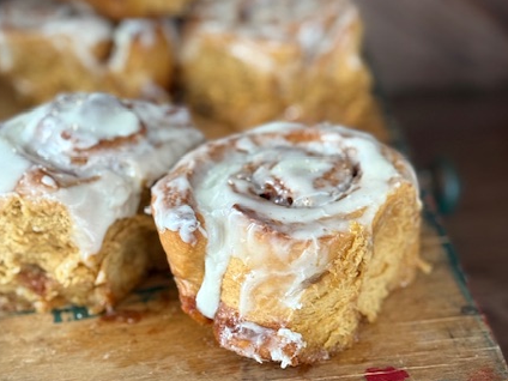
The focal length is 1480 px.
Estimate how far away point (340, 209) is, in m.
0.46
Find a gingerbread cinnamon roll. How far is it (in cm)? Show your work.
Pixel: (289, 236)
Endpoints: (169, 255), (418, 215)
Apparent size = sqrt((418 - 169)^2 + (255 - 215)^2) = 252 px
True size: about 8.0 cm
Depth = focal length * true size / apparent size = 1480 * 8.0 / 252 = 47.0 cm
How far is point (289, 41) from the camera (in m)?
0.61
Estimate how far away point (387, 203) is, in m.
0.47
